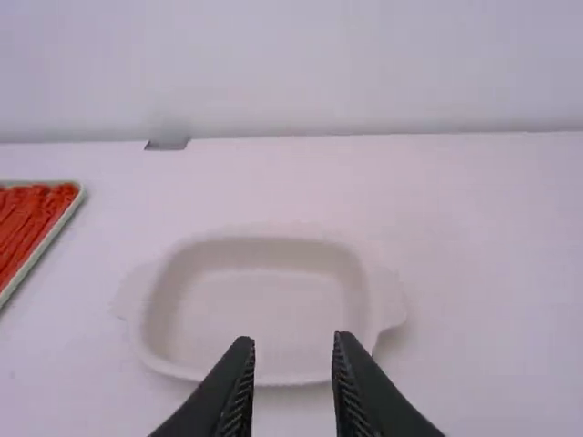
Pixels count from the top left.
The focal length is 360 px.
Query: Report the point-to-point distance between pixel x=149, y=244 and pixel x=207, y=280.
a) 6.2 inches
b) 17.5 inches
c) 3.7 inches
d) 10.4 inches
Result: c
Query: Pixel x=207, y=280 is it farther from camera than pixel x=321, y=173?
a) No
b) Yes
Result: a
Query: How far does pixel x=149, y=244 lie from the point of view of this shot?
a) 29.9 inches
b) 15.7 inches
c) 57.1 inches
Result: b
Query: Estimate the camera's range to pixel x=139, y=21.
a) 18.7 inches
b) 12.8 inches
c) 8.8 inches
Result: a
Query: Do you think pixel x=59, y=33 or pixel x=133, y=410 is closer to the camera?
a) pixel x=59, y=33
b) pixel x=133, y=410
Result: b
